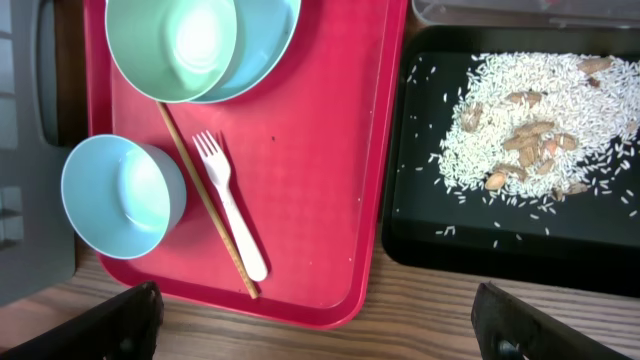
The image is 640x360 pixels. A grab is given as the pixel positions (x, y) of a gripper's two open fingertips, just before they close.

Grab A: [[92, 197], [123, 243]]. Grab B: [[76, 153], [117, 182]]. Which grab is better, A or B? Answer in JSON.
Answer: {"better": "B", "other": "too_narrow"}

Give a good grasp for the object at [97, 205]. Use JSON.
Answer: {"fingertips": [[139, 215], [156, 267]]}

